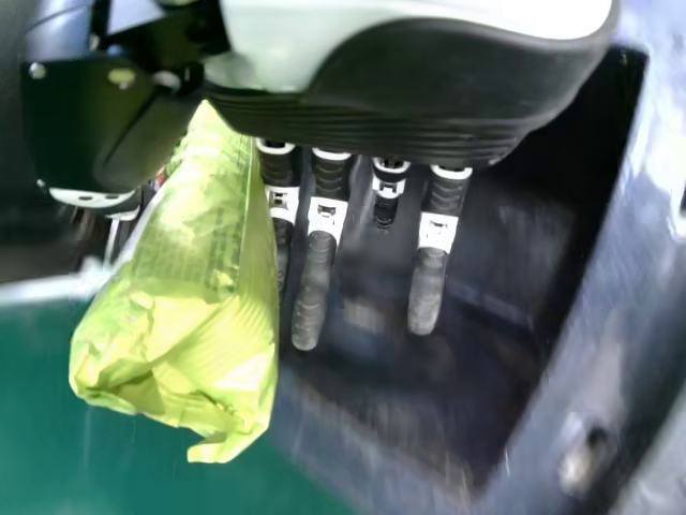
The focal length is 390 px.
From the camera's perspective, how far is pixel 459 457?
0.17 metres

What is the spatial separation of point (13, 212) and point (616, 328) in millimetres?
325

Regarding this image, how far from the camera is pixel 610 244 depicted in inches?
4.58

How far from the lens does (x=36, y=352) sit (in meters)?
0.18

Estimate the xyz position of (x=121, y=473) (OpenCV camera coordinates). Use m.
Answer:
(-0.111, 0.113, 0.141)

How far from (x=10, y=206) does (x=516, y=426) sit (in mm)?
305

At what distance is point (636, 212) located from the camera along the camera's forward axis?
112mm

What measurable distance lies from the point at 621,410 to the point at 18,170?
13.19 inches

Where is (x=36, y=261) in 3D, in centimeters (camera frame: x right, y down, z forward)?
(-22.2, 2.0, 21.4)

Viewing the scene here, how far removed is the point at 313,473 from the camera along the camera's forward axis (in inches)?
7.01

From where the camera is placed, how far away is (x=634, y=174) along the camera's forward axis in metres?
0.11

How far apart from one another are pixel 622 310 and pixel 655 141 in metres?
0.06

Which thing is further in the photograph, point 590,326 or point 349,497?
point 349,497

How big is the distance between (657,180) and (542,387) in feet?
0.27

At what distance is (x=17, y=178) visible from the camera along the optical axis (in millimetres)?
190

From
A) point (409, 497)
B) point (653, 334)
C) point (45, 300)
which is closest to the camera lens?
point (653, 334)

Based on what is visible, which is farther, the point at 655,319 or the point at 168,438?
the point at 168,438

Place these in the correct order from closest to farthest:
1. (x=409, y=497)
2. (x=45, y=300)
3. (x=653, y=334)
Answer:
(x=653, y=334) < (x=409, y=497) < (x=45, y=300)

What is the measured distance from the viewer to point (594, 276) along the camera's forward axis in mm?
118

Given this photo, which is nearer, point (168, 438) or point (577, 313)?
point (577, 313)

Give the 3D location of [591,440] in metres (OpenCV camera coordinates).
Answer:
(0.082, 0.074, 0.111)

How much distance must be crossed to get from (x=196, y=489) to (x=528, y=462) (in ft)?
0.48

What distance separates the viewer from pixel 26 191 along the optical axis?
0.648ft
